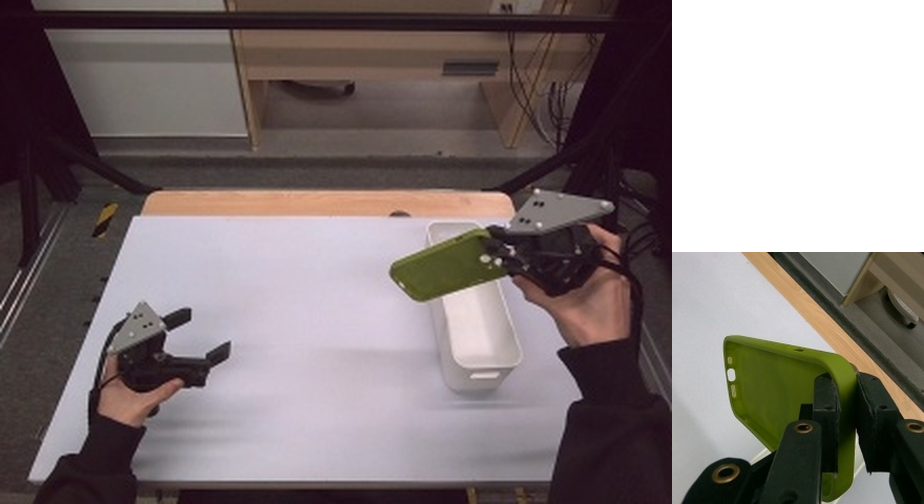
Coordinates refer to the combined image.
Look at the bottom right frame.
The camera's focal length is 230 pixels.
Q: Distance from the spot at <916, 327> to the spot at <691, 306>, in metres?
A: roughly 1.905 metres
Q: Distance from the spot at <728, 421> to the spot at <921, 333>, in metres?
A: roughly 1.952 metres
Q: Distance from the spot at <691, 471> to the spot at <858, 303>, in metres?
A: roughly 1.751 metres
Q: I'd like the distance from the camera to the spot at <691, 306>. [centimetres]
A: It's roughly 44.0 centimetres from the lens.
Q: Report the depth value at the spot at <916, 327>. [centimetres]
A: The spot at <916, 327> sits about 187.2 centimetres away.
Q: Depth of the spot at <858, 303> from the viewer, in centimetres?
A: 177.5 centimetres.
